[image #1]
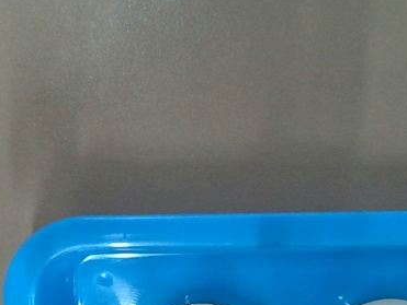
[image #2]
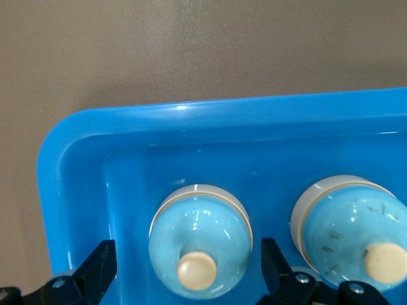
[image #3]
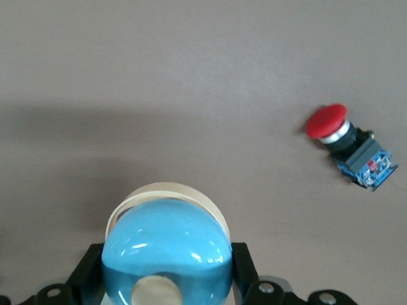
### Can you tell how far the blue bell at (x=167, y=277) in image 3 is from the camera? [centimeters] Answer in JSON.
{"value_cm": 12}

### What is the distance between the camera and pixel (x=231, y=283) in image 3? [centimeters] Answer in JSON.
{"value_cm": 14}

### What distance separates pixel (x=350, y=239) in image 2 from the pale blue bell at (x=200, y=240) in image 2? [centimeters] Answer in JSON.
{"value_cm": 7}

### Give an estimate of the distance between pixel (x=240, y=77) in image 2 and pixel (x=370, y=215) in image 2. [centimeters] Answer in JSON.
{"value_cm": 10}

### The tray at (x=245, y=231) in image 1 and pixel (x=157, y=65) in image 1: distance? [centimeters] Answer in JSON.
{"value_cm": 8}

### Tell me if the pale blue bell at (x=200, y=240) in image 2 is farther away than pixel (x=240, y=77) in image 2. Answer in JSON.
{"value": false}

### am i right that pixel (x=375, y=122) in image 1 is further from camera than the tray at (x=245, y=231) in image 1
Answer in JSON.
{"value": true}

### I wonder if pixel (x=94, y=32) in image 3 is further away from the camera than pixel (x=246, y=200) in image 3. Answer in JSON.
{"value": false}

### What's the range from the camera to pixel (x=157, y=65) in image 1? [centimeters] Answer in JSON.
{"value_cm": 19}

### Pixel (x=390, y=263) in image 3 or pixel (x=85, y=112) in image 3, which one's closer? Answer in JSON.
{"value": "pixel (x=85, y=112) in image 3"}

